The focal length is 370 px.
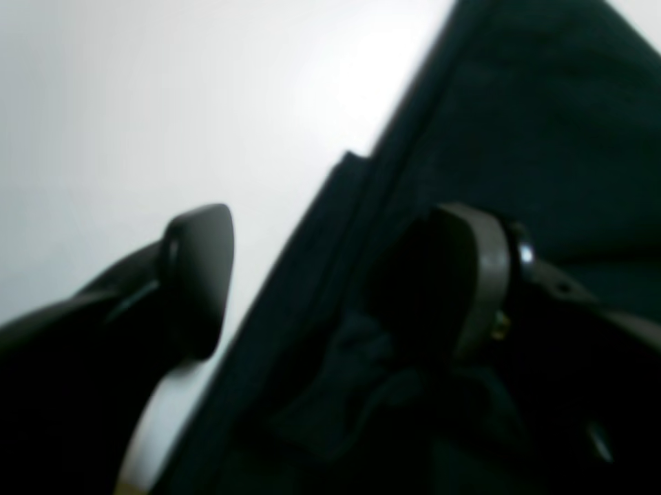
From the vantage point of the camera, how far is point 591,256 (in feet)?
0.439

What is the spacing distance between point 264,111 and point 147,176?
0.044 m

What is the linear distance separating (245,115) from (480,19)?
9.7 centimetres

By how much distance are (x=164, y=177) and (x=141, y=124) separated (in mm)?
18

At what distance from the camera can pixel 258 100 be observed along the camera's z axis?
12.7 cm

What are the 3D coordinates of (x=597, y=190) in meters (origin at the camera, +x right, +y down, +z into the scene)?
(0.099, -0.021, 0.137)

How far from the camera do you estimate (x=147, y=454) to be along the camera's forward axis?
0.113 m

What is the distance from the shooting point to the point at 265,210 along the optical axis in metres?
0.126

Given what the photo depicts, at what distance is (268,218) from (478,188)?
0.242 ft

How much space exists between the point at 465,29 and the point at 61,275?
16.5 cm

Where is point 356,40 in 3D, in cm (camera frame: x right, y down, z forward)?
(0.9, -7.3, 13.2)

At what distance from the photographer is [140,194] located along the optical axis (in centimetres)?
12.1

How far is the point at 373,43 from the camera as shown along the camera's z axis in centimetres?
13.4

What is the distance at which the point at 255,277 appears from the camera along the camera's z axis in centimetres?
11.5

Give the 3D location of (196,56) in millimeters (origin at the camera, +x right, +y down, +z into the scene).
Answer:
(-44, -63, 124)

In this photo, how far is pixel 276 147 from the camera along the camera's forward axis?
0.127 meters

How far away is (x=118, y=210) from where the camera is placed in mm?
120

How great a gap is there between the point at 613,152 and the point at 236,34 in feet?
0.471
